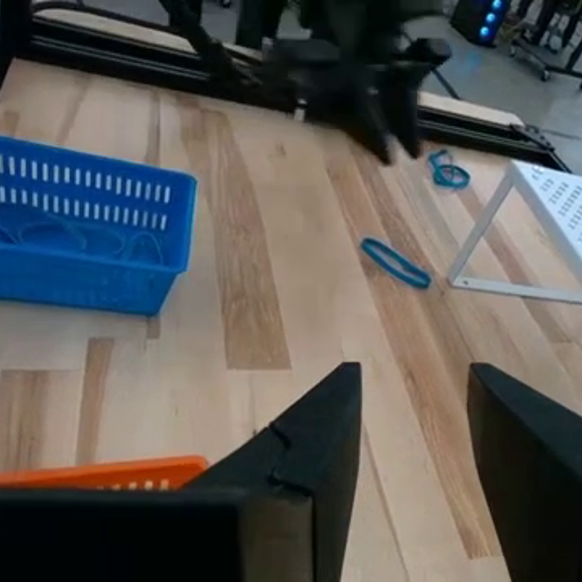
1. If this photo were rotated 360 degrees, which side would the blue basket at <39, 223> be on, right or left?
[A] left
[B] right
A
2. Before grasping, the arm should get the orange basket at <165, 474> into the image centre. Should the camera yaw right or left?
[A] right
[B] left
B
